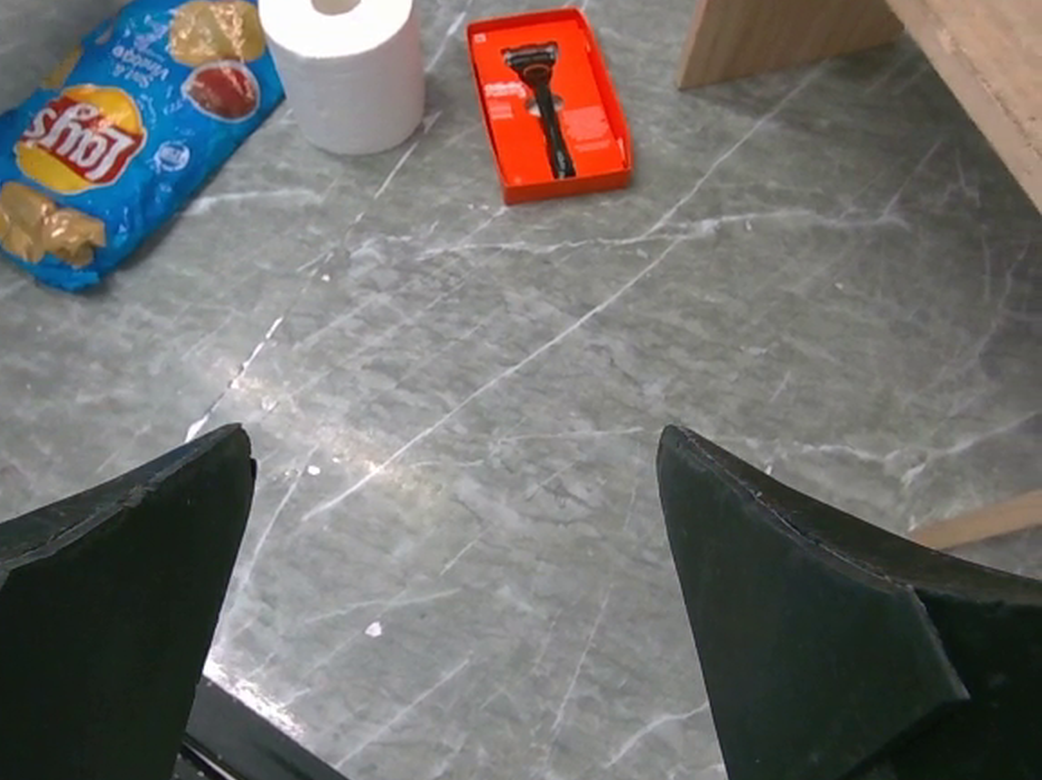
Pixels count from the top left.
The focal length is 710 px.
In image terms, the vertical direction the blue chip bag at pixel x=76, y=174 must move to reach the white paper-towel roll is up.
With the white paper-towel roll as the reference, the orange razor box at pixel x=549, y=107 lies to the right in the picture.
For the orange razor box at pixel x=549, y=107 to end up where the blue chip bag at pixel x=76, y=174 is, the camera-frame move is 14.0 inches to the left, 2.3 inches down and 1.2 inches back.
